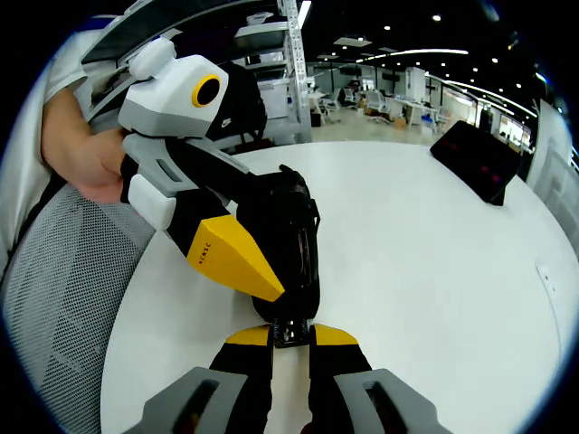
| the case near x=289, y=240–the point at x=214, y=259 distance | 4.4 centimeters. |
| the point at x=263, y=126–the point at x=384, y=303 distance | 93.9 centimeters. |
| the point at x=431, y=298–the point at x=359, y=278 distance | 7.3 centimeters. |
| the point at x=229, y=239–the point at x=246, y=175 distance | 9.5 centimeters. |
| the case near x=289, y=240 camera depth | 10.8 centimeters. |
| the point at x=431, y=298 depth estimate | 12.9 centimeters. |
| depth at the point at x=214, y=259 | 8.2 centimeters. |
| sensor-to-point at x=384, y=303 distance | 13.7 centimeters. |
